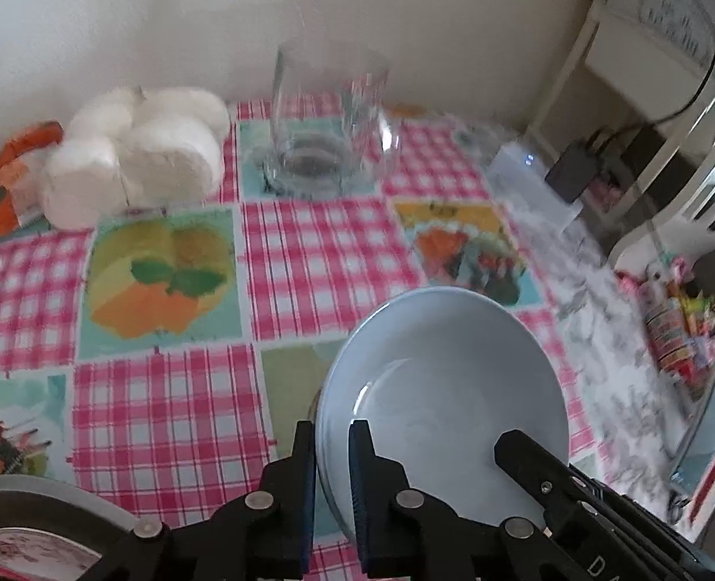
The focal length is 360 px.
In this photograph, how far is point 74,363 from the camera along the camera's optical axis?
0.561ft

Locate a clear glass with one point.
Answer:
(324, 121)

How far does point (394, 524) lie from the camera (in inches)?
2.64

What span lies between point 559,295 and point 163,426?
0.335 metres

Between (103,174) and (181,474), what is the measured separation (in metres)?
0.205

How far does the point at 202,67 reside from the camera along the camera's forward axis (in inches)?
13.35

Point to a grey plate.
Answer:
(15, 493)

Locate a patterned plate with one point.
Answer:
(33, 551)

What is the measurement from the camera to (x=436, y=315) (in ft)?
0.486

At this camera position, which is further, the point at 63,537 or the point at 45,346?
the point at 45,346

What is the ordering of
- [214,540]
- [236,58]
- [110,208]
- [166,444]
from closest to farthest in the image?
[214,540]
[166,444]
[110,208]
[236,58]

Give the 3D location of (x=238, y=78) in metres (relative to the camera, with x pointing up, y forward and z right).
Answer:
(0.269, 0.368, -0.138)

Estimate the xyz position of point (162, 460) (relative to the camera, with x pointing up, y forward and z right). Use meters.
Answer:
(-0.091, 0.158, -0.107)

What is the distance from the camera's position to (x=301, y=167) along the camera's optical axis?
0.913 feet

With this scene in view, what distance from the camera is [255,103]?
36.7 centimetres

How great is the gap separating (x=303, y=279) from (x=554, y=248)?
26.8 cm

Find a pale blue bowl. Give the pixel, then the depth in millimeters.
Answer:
(446, 394), 151 millimeters

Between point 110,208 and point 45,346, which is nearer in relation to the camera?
point 45,346

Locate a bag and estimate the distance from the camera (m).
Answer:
[143,156], 0.201 m

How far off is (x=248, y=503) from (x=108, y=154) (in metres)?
0.240

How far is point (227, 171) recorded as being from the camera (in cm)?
28.9

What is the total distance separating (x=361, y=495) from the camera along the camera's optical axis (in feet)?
0.257
